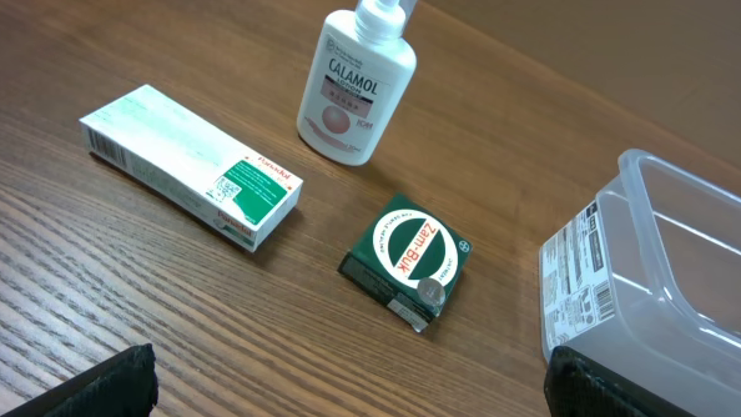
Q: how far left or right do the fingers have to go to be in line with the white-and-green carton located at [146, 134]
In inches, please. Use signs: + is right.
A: -4.7
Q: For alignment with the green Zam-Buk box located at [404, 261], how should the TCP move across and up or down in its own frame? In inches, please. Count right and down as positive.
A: (1.2, 2.1)
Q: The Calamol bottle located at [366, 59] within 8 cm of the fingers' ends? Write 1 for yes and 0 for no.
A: 0
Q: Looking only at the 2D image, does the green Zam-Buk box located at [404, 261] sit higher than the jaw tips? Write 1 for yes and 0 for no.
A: 1
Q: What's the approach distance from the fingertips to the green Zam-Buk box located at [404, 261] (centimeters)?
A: 13.5
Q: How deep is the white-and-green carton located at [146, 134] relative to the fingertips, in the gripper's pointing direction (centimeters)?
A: 15.9
